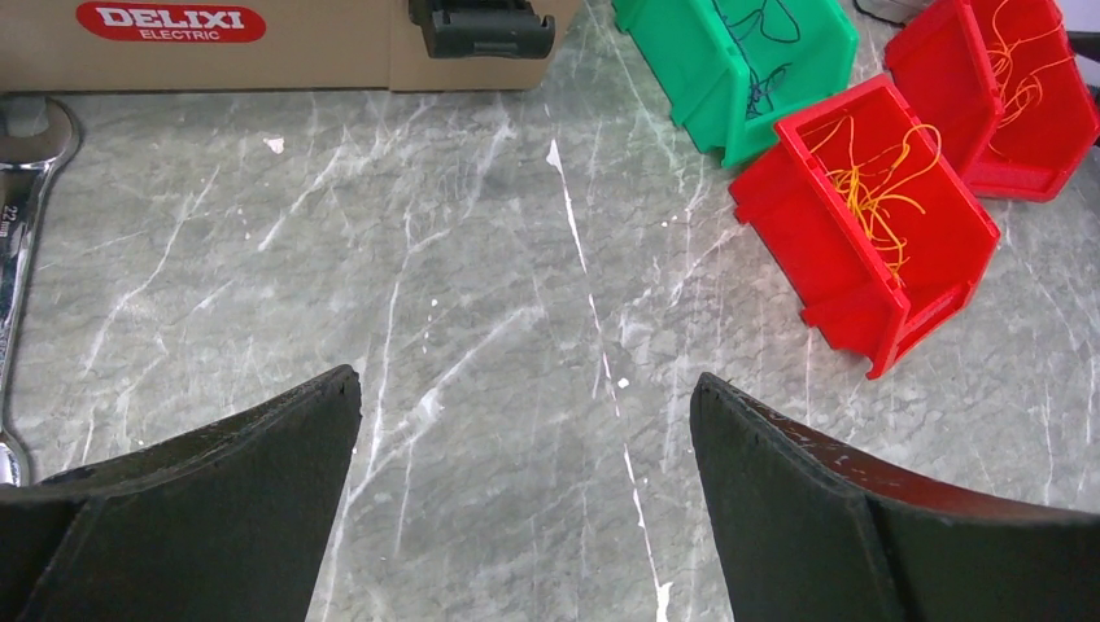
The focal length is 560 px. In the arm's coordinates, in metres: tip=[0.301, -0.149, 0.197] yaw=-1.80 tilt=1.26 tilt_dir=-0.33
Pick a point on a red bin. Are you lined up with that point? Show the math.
Red bin: pixel (880, 303)
Spot straight below the gripper: (441, 454)
Error right in the image ≈ 0.261 m
Error up in the image ≈ 0.096 m
Image right, in the arm's axes = (cos(yaw), sin(yaw)) = (cos(-1.80), sin(-1.80)) = (-0.227, -0.974)
Image up, in the arm's axes = (-sin(yaw), cos(yaw)) = (0.974, -0.227)
Move = error right * image right + error up * image up = 0.261 * (-0.227, -0.974) + 0.096 * (0.974, -0.227) = (0.034, -0.276) m
New position = tip + move = (0.301, -0.149) + (0.034, -0.276) = (0.335, -0.425) m
Distance to move = sqrt(0.034^2 + (-0.276)^2) = 0.278 m
Lined up (within 0.02 m)? 0.278 >= 0.02, so no
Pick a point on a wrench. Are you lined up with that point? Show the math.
Wrench: pixel (35, 154)
Spot straight below the gripper: (441, 454)
Error right in the image ≈ -0.224 m
Error up in the image ≈ 0.142 m
Image right, in the arm's axes = (cos(yaw), sin(yaw)) = (cos(-1.80), sin(-1.80)) = (-0.227, -0.974)
Image up, in the arm's axes = (-sin(yaw), cos(yaw)) = (0.974, -0.227)
Move = error right * image right + error up * image up = -0.224 * (-0.227, -0.974) + 0.142 * (0.974, -0.227) = (0.189, 0.186) m
New position = tip + move = (0.301, -0.149) + (0.189, 0.186) = (0.490, 0.037) m
Distance to move = sqrt(0.189^2 + 0.186^2) = 0.265 m
Lined up (within 0.02 m)? 0.265 >= 0.02, so no
